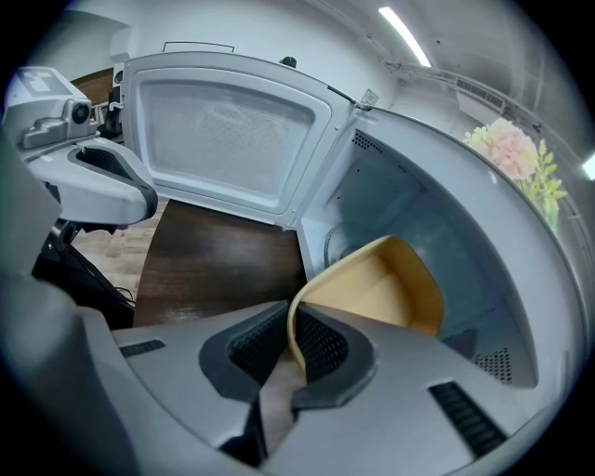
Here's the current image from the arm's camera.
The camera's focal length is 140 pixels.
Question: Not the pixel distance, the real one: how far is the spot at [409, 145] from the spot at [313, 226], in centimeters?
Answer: It's about 20.2 cm.

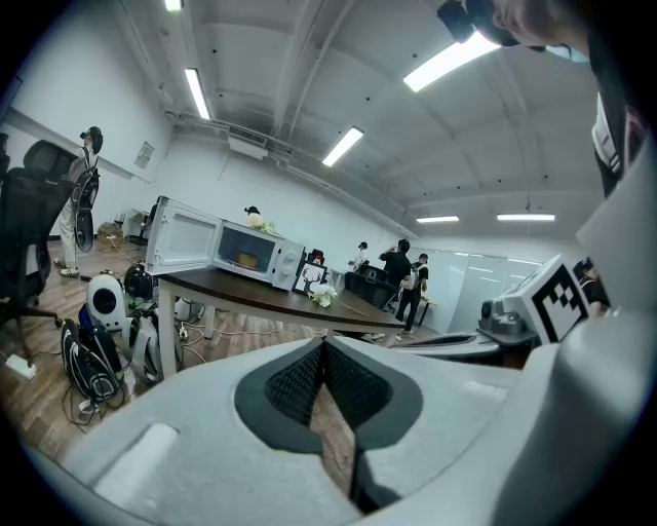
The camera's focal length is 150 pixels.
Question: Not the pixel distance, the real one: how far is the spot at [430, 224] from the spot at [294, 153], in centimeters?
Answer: It's about 490.6 cm.

